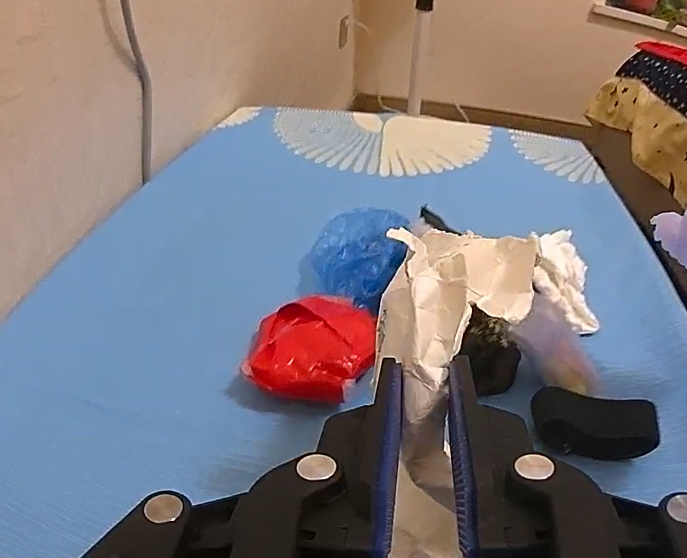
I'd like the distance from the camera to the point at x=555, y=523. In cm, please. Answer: 6.3 centimetres.
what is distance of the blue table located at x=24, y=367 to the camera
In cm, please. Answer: 25.4 centimetres.
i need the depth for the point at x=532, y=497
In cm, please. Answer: 7.1 centimetres.
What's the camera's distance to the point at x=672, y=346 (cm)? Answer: 26.9 centimetres.
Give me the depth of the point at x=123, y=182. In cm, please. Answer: 40.8 centimetres.
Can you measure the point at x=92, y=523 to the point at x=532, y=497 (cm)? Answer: 20.3 centimetres.
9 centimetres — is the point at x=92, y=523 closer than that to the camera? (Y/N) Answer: N.
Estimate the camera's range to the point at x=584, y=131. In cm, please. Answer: 147.4 centimetres.
